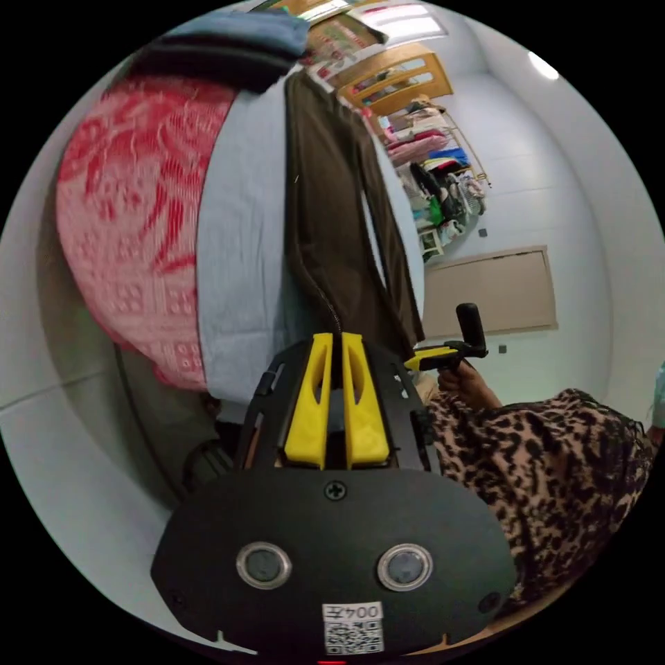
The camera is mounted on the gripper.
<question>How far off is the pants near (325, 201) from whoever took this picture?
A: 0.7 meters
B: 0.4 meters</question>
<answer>B</answer>
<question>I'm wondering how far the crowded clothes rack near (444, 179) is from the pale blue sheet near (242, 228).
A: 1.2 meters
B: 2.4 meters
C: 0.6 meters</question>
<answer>B</answer>
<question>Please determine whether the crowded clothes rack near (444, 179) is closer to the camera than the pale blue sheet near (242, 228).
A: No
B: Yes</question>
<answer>A</answer>
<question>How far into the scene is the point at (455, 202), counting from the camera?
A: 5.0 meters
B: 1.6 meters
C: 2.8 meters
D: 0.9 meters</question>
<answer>B</answer>
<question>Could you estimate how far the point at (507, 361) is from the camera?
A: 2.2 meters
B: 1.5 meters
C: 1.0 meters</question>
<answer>A</answer>
